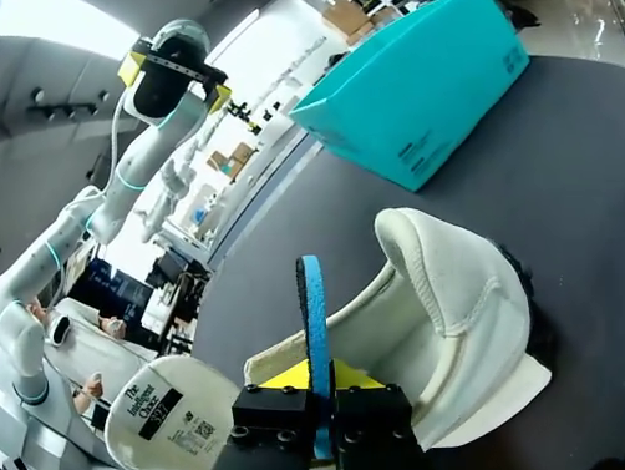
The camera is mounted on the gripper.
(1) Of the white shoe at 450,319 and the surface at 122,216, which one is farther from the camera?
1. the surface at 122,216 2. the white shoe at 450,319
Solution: 1. the surface at 122,216
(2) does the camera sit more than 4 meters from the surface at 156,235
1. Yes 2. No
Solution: 2. No
